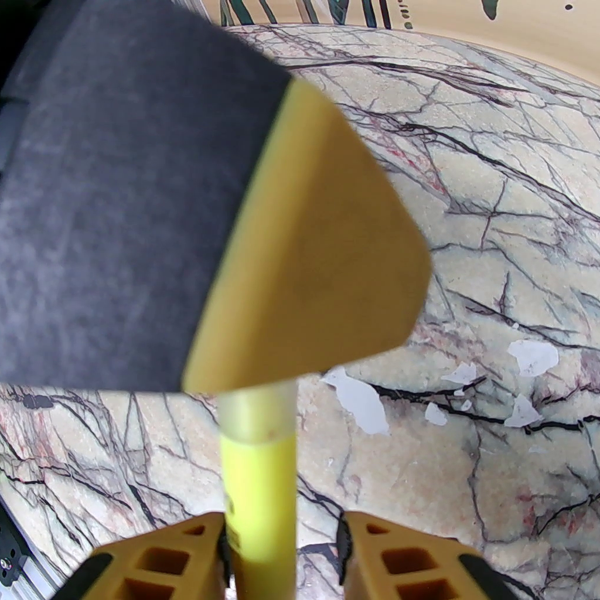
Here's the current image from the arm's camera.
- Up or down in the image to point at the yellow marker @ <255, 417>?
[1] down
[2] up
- 2
